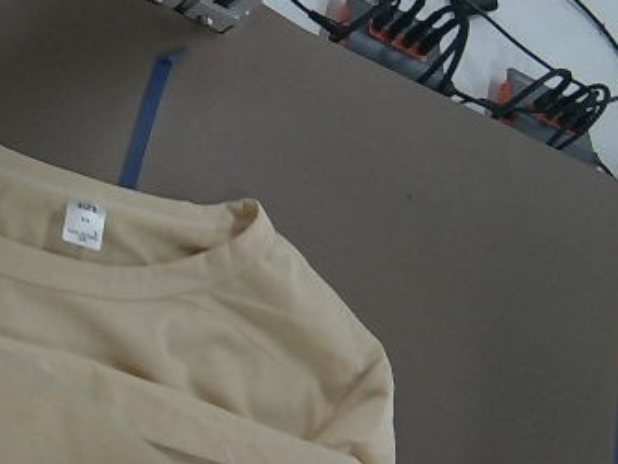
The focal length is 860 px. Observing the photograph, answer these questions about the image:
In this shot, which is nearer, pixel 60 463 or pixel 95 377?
pixel 60 463

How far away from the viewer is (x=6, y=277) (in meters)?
0.401

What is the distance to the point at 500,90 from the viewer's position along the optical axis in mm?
765

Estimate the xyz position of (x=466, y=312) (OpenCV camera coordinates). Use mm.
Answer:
(100, 52, 570)

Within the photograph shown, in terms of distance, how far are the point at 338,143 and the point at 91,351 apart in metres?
0.203

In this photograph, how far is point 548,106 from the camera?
28.85 inches

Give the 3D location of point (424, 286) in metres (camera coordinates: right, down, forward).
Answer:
(0.071, 0.034, 0.554)

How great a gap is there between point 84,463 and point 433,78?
522 millimetres

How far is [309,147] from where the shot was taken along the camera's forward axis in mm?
520

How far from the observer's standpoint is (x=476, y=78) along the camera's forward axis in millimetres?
752

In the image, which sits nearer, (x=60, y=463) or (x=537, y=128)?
(x=60, y=463)

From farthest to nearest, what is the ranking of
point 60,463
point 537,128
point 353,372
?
1. point 537,128
2. point 353,372
3. point 60,463

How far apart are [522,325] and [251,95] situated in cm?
24.5

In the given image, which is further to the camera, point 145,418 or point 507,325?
point 507,325

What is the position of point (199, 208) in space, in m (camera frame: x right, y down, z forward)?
(-0.059, -0.013, 0.464)

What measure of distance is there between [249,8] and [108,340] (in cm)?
19.3

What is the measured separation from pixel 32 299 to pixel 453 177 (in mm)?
296

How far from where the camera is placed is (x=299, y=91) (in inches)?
20.56

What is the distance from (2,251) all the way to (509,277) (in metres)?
0.342

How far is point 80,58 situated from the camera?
0.444 meters

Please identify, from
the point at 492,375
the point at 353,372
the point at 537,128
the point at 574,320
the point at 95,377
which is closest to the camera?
the point at 95,377

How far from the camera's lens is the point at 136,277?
0.438 m

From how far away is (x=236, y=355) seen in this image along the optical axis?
46.6 centimetres
